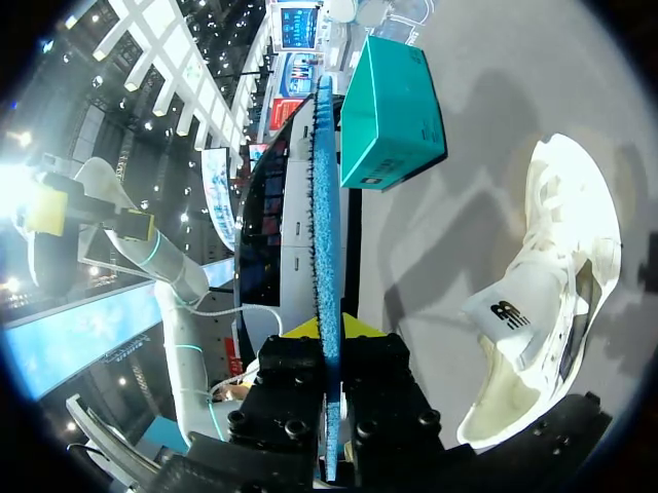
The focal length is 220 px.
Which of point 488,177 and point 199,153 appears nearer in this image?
point 488,177

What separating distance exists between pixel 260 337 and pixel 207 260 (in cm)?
524.8

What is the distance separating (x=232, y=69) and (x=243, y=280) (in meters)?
8.407

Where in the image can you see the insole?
(325, 226)

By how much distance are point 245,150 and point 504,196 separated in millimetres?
7516

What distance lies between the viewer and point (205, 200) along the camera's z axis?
6.493m

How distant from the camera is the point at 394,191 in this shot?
0.603m

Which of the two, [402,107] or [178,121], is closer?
[402,107]

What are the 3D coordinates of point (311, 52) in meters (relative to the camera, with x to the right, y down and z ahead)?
(-0.804, -6.402, 5.568)

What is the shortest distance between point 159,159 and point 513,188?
22.768ft

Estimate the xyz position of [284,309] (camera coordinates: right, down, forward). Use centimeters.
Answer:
(-61.0, 89.5, 252.4)

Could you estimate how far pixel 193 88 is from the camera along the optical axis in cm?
466.3

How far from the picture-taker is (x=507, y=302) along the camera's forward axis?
8.2 cm

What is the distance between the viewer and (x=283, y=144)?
8.454 feet

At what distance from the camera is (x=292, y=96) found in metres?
5.941

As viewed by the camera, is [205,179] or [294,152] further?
[205,179]

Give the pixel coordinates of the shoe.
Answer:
[544, 297]

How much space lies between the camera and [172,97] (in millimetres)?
4052

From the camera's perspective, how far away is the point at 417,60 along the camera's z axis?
34.5cm
